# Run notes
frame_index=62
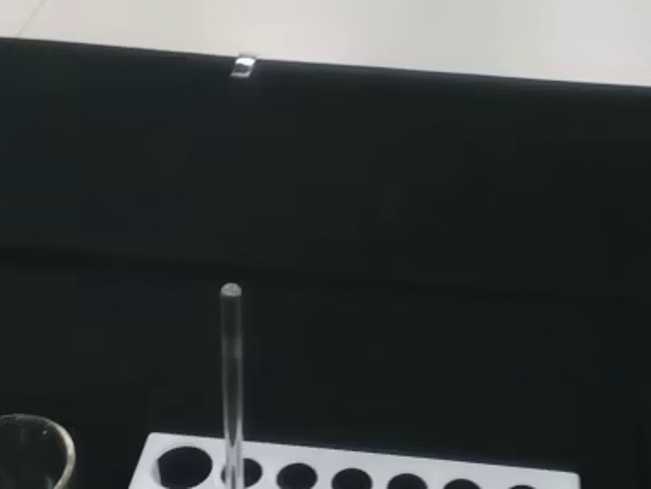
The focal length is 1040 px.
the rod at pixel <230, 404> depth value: 45.4 cm
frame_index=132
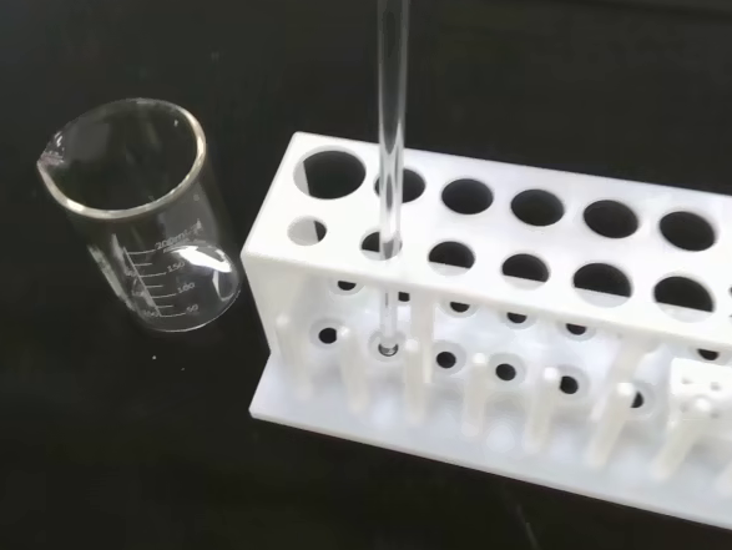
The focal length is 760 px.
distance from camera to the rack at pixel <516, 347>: 36.3 cm
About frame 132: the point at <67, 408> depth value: 36.3 cm
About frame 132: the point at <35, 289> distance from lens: 40.5 cm
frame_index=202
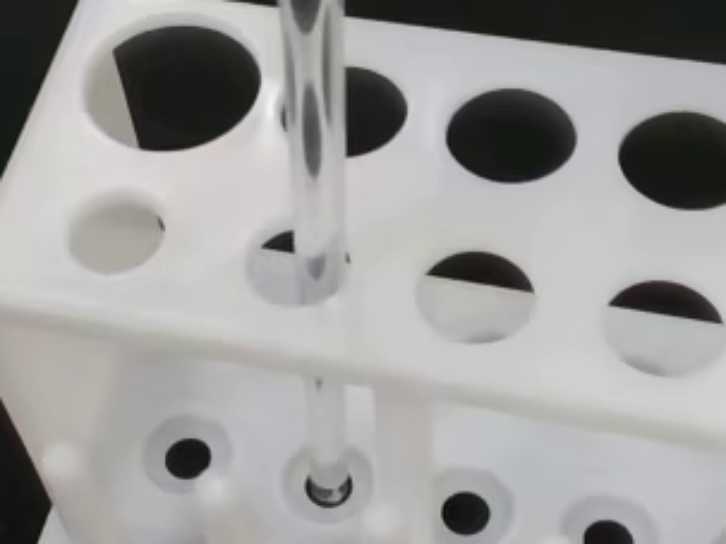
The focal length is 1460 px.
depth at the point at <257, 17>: 25.8 cm
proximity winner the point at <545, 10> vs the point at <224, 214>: The point at <224, 214>
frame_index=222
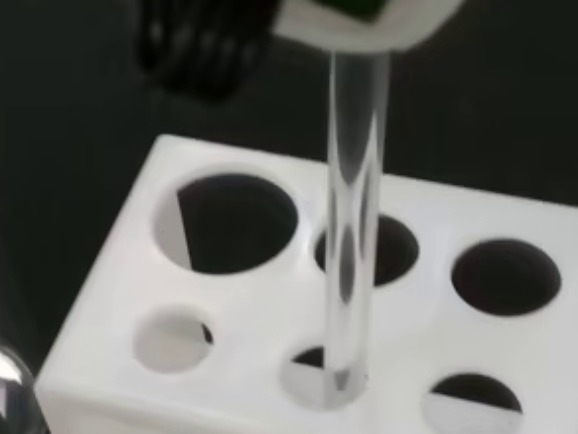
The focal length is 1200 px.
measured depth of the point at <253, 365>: 22.5 cm
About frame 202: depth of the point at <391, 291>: 22.5 cm
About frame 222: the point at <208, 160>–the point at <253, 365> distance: 5.5 cm
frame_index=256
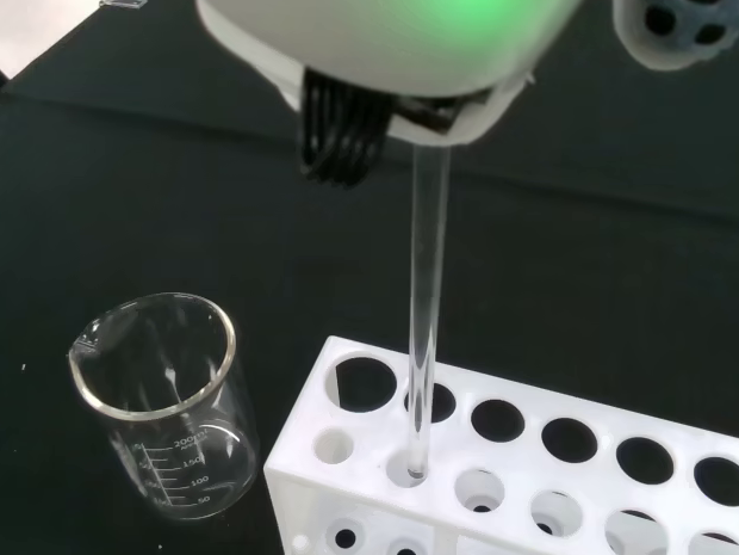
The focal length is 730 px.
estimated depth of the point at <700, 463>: 28.0 cm
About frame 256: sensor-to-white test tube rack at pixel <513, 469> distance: 27.5 cm
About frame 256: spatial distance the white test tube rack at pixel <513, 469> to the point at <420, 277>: 11.9 cm
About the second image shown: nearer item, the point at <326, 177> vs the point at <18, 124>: The point at <326, 177>
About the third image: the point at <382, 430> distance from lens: 23.4 cm
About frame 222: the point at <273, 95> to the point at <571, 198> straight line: 10.2 cm
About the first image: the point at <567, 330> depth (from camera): 75.1 cm
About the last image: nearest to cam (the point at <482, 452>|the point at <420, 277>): The point at <420, 277>
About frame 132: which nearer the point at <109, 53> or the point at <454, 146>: The point at <454, 146>
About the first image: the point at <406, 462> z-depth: 54.5 cm
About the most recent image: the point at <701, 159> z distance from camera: 54.2 cm
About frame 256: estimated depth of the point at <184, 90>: 63.1 cm
